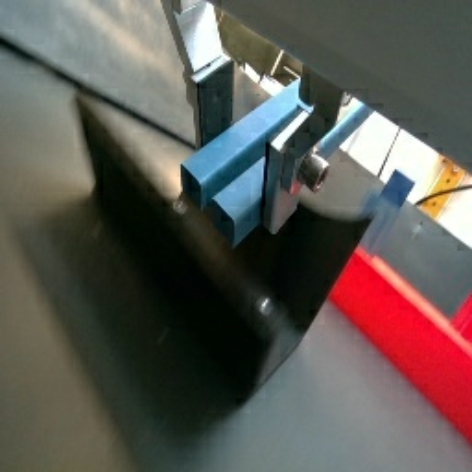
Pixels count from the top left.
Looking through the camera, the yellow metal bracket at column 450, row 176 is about 21.9 inches away.
